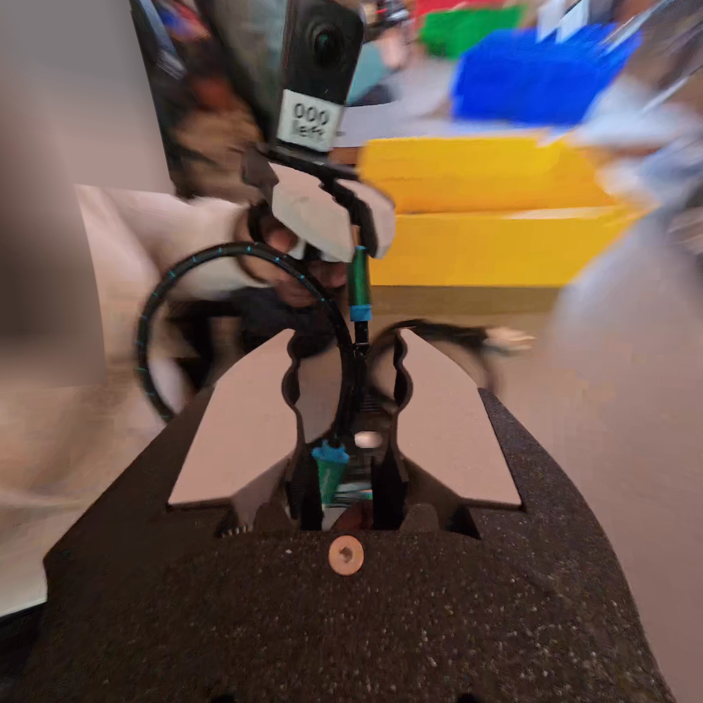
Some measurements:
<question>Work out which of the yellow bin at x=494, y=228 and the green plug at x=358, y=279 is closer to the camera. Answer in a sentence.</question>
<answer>Between the yellow bin at x=494, y=228 and the green plug at x=358, y=279, the one closer to the camera is the green plug.</answer>
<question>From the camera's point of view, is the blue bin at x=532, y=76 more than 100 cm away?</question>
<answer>no</answer>
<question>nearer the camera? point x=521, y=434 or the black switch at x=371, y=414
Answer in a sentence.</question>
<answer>Between point x=521, y=434 and the black switch at x=371, y=414, the one more in the foreground is point x=521, y=434.</answer>
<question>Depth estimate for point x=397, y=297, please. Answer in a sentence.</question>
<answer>The picture puts point x=397, y=297 at a depth of 37.7 cm.</answer>
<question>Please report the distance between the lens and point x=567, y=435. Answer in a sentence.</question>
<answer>Looking through the camera, point x=567, y=435 is about 26.4 cm away.</answer>
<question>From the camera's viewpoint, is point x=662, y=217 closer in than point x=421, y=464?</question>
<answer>no</answer>
